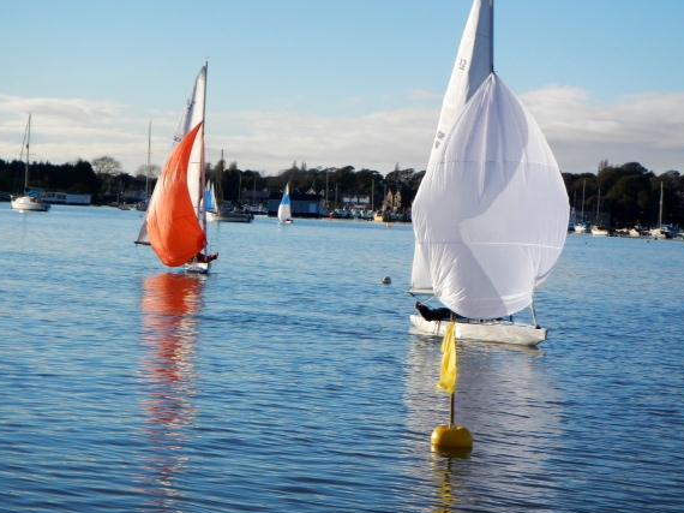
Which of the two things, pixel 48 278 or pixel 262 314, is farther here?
pixel 48 278

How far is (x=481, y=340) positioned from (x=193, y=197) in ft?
77.9

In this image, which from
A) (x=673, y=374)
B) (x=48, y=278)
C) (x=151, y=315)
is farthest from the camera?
(x=48, y=278)

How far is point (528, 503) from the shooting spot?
1685 centimetres

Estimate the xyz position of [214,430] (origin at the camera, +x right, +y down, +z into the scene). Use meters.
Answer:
(-2.27, 3.09, 20.44)

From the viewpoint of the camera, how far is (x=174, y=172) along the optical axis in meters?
54.6

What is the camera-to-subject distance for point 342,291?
5740cm

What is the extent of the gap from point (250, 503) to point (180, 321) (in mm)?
23375

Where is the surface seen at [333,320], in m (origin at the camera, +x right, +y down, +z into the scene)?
(-0.33, 2.34, 42.31)

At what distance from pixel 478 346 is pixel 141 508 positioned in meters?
20.5

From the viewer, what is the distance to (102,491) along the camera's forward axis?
52.5ft

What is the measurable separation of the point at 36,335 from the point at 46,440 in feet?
45.4

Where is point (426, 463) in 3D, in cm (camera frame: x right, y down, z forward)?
(139, 339, 1892)

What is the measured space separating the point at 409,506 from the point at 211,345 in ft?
56.2

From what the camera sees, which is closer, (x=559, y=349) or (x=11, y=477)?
(x=11, y=477)

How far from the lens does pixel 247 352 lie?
103ft

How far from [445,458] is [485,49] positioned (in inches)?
734

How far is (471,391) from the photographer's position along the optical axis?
26.9 m

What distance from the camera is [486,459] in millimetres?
19492

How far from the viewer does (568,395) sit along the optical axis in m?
27.2

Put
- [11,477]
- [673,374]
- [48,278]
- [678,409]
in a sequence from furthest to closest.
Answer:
[48,278]
[673,374]
[678,409]
[11,477]

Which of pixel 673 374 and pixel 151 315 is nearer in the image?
pixel 673 374

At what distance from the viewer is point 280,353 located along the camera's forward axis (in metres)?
31.5
